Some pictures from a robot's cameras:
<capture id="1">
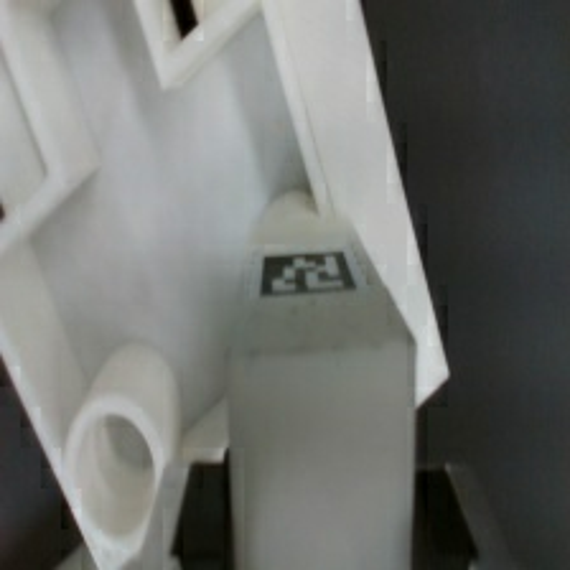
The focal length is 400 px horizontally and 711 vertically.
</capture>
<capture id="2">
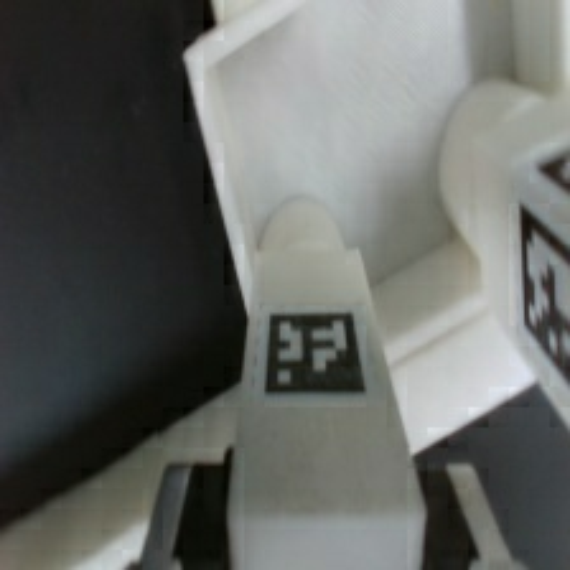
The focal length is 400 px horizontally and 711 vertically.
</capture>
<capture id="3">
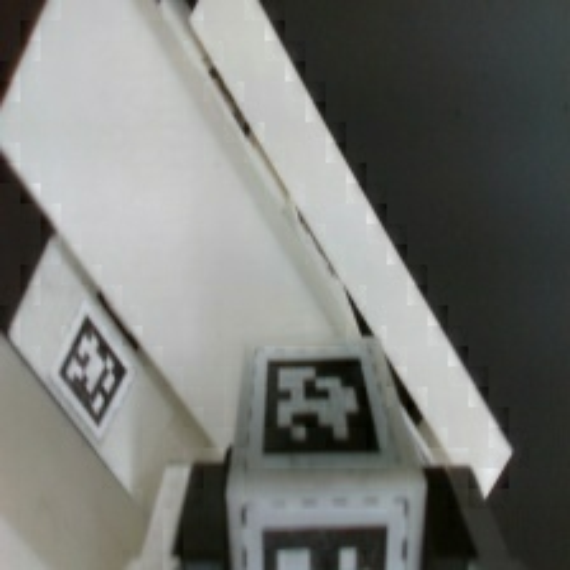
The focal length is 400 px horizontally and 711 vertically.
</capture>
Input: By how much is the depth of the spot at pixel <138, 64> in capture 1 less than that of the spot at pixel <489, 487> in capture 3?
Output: 0.042 m.
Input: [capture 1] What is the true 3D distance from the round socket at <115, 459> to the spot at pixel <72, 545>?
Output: About 0.034 m.
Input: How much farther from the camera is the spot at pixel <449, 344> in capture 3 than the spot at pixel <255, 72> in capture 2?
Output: 0.036 m.
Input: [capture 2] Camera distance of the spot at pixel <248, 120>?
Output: About 0.137 m.
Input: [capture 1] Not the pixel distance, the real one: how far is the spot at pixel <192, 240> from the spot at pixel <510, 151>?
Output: About 0.121 m.
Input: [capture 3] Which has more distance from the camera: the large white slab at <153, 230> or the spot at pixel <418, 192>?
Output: The spot at pixel <418, 192>.
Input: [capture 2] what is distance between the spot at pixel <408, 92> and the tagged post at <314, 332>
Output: About 0.078 m.
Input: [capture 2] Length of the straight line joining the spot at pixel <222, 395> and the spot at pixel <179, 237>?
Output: About 0.040 m.
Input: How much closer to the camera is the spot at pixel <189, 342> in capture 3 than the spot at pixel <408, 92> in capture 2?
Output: 0.049 m.
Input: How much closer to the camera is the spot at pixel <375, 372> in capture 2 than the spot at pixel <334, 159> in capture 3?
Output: 0.078 m.
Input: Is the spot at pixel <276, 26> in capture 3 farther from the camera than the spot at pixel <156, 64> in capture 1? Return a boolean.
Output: True
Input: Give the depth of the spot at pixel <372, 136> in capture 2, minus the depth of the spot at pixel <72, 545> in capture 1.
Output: -0.024 m.
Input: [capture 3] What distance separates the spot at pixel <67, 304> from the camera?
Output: About 0.159 m.
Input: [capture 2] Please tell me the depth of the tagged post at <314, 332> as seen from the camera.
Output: About 0.084 m.
